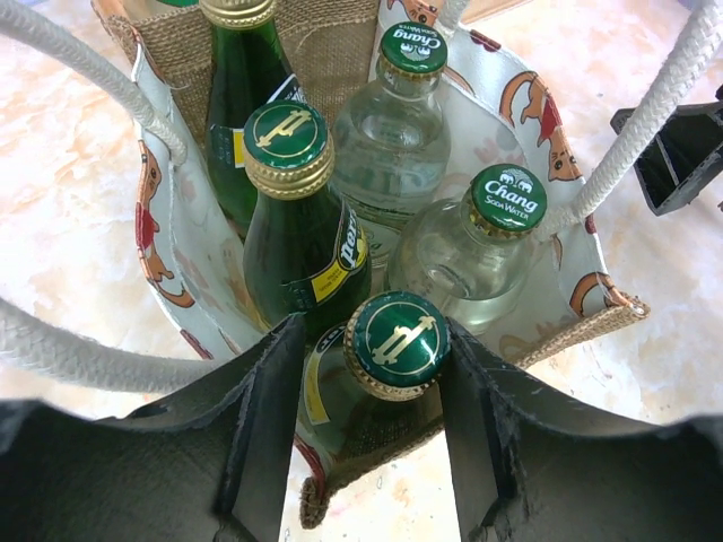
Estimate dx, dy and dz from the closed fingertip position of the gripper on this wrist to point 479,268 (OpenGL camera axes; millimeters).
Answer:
(43, 21, -22)

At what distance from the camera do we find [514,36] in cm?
41.5

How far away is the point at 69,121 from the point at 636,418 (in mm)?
468

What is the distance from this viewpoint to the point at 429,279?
0.614 feet

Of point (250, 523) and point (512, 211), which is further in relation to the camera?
point (512, 211)

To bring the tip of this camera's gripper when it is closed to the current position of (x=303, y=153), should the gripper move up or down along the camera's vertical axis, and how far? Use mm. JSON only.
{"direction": "up", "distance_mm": 53}

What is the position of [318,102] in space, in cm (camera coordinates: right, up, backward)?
(-3.2, 11.0, -28.6)

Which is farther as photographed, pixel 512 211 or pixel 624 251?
pixel 624 251

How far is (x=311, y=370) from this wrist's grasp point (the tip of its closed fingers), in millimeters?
37

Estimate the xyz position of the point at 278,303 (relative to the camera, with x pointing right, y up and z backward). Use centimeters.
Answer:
(-4.0, -1.4, -19.7)

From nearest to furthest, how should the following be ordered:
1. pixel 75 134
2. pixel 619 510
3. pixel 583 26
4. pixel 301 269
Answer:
1. pixel 619 510
2. pixel 301 269
3. pixel 75 134
4. pixel 583 26

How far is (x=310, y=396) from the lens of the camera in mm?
169

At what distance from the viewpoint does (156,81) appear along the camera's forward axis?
19.0cm

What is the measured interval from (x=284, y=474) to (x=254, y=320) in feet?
0.435

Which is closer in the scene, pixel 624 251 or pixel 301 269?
pixel 301 269

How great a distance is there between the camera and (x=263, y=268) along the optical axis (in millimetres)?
186

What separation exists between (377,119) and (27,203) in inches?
10.82

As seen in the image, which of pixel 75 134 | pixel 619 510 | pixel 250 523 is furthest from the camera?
pixel 75 134

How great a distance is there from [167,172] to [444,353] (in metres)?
0.140

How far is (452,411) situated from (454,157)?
17.5 centimetres

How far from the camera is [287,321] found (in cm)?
14.0

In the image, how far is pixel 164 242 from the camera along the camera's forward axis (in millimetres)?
173

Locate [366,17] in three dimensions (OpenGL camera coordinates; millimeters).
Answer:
(0, 131, -226)

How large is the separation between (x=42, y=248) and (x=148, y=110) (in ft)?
0.655

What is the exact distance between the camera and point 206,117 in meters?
0.235

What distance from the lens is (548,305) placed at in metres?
0.196

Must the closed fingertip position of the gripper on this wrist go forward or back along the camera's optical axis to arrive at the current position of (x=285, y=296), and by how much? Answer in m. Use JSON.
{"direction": "forward", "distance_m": 0.042}
